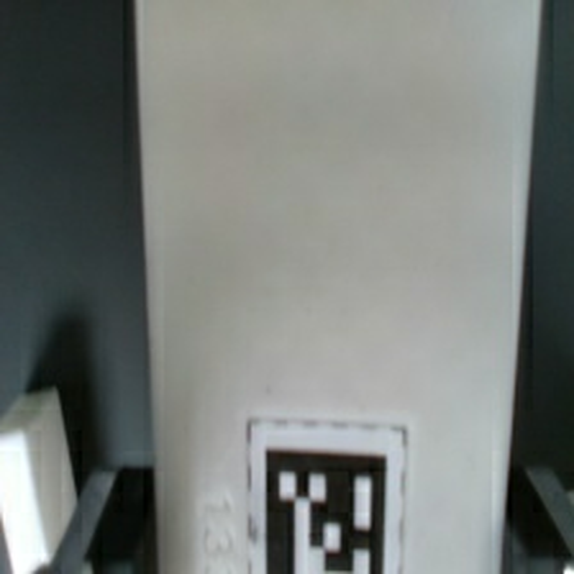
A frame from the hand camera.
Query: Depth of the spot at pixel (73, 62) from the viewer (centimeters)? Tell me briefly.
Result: It's roughly 19.5 cm from the lens.
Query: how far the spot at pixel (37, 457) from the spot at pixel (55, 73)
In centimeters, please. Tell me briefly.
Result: It comes to 10.5 cm.
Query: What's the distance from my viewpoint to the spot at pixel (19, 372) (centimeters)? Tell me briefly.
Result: Approximately 22.0 cm.
